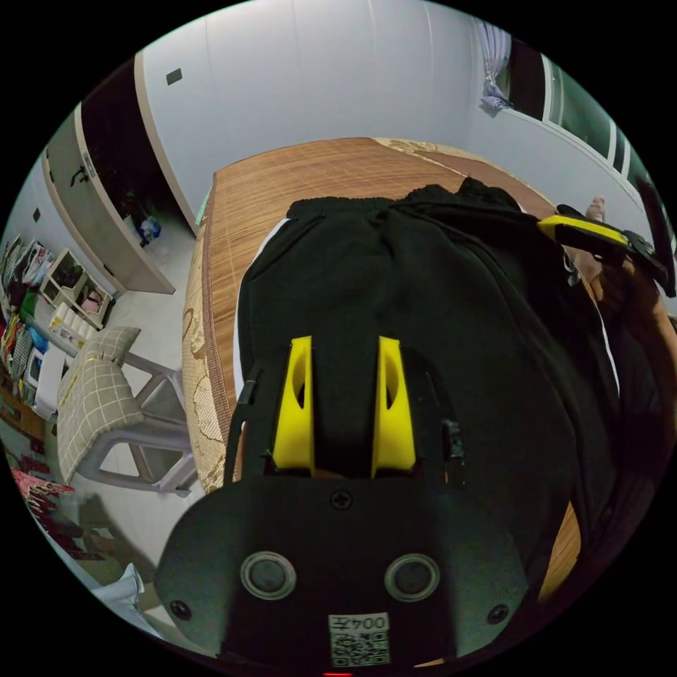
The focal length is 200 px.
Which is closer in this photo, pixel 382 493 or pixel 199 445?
pixel 382 493

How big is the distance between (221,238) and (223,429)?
1.164ft

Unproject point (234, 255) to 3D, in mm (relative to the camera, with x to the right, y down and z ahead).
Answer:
(-182, -151, 292)

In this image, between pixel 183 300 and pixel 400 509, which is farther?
pixel 183 300

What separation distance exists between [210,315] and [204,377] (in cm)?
8.9

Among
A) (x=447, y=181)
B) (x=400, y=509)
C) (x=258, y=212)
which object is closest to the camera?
(x=400, y=509)

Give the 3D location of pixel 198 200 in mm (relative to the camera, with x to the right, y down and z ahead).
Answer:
(-1274, -1280, 1214)

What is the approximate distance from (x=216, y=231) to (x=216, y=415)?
386 mm

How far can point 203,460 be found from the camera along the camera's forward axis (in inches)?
6.65

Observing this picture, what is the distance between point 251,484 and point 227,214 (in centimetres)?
55.6

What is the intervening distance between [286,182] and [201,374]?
57.9 centimetres

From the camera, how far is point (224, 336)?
221 mm

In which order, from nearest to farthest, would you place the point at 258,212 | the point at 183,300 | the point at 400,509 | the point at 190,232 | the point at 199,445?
1. the point at 400,509
2. the point at 199,445
3. the point at 258,212
4. the point at 183,300
5. the point at 190,232

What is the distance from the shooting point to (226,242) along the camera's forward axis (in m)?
0.32

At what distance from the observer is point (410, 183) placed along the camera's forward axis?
441 millimetres

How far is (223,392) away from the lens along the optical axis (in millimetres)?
191

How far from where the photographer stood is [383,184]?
0.43 meters

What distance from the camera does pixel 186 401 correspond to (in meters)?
0.20

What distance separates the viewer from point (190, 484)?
637 mm

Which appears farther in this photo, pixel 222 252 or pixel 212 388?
pixel 222 252

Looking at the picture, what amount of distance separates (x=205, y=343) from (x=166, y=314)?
56.91 inches

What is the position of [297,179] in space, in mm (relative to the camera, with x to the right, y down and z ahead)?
(-133, -497, 471)

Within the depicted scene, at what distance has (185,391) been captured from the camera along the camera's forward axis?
210 millimetres
